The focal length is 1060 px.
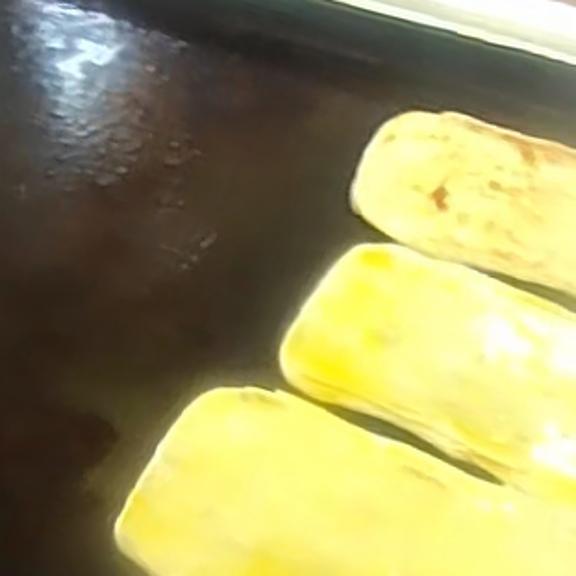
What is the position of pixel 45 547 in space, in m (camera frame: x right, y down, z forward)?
(-0.107, 0.115, 0.467)

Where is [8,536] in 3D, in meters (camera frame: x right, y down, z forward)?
(-0.126, 0.111, 0.473)

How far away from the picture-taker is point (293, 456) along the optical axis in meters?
0.473

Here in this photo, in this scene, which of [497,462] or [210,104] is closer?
[497,462]

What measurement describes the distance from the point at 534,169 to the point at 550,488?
186 mm

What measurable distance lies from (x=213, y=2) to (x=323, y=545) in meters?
0.371

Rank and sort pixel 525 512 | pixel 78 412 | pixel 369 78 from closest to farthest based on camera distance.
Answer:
pixel 525 512 < pixel 78 412 < pixel 369 78

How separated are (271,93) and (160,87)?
70mm

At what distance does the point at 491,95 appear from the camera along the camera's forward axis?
0.607m

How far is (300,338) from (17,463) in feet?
0.482

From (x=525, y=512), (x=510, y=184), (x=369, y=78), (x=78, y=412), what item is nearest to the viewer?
(x=525, y=512)

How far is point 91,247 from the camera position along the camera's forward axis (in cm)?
57.0

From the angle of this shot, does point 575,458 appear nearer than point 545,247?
Yes

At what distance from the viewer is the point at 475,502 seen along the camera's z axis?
0.458 metres

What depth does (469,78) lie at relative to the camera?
2.006 ft

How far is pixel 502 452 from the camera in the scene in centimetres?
47.5

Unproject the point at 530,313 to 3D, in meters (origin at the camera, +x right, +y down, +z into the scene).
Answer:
(0.118, 0.013, 0.516)

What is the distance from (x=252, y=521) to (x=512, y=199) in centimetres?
22.2

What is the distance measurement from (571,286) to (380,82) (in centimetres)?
17.4

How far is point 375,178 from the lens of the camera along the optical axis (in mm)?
570

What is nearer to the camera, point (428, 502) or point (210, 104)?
point (428, 502)

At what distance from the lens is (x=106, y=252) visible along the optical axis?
1.855ft

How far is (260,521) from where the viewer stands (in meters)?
0.457
